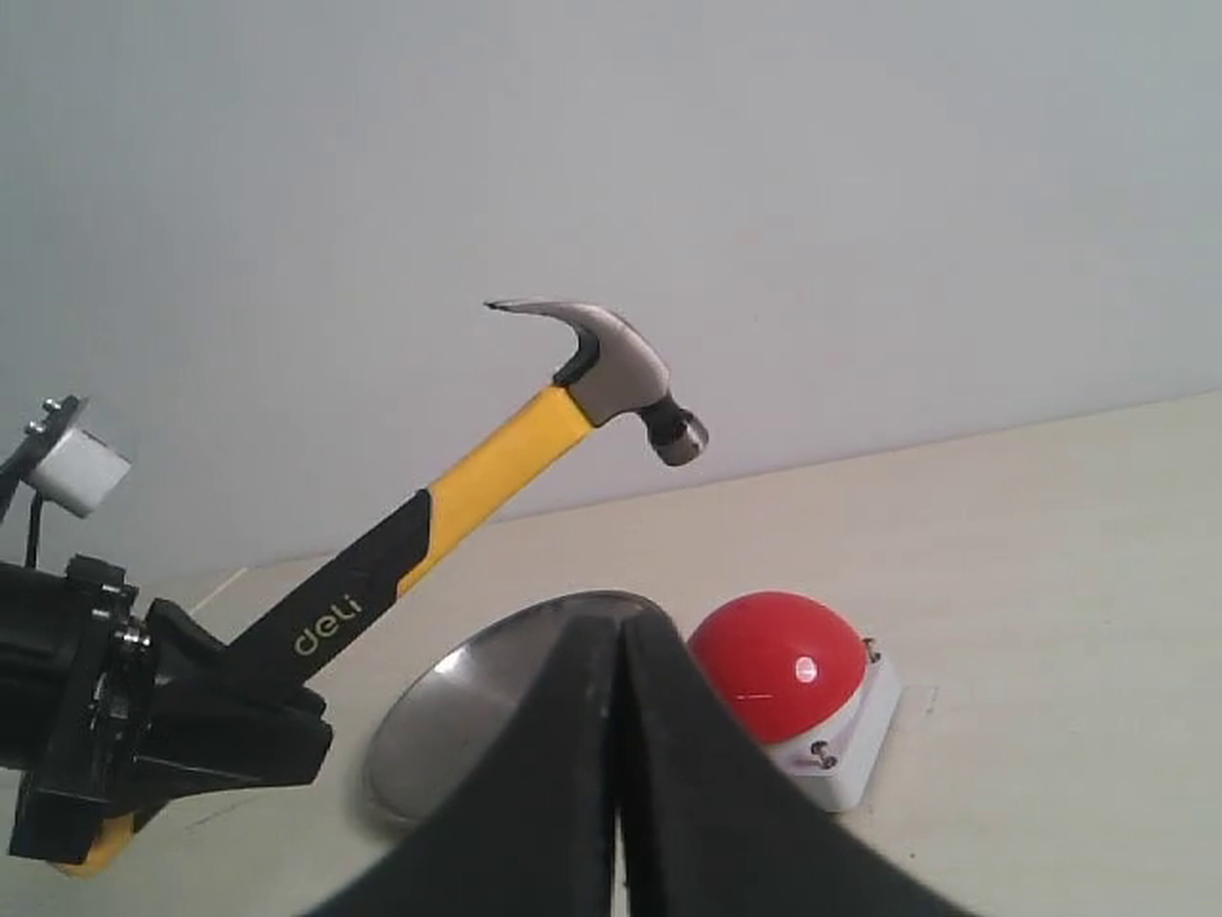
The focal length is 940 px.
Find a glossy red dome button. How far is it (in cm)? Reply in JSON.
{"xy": [778, 654], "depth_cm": 40.7}
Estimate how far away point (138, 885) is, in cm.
57.1
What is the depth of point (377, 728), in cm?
62.5
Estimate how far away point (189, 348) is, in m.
0.913
